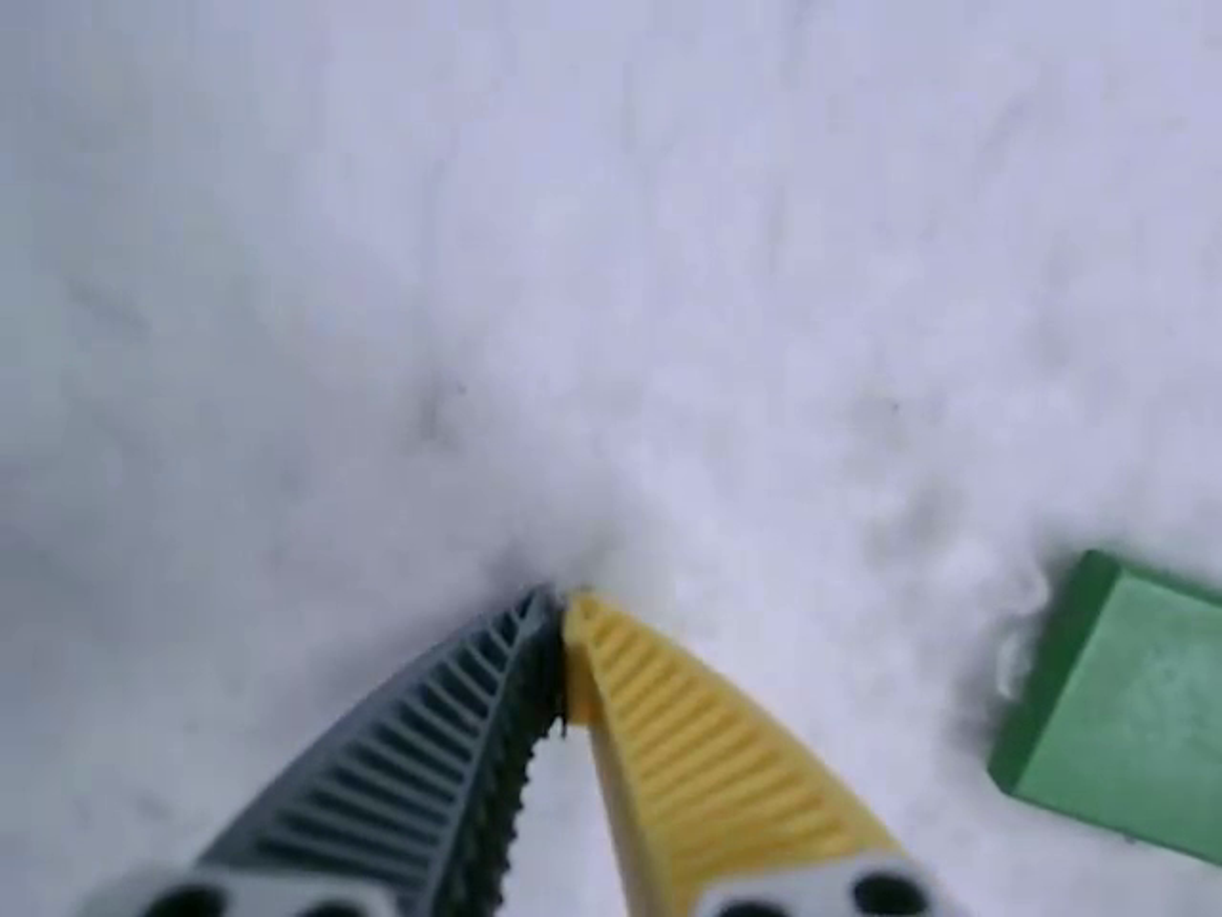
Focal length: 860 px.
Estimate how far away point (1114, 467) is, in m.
0.117
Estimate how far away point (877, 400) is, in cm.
11.6
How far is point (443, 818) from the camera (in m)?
0.083
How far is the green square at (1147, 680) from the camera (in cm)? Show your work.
Actual size ≈ 3.5 cm
Edges: (1099, 825), (1182, 579)
Apparent size = √((1182 − 1099)² + (825 − 579)²) = 260 px
Distance from the camera = focal length × actual size / apparent size = 860 × 3.5 / 260 = 11.6 cm
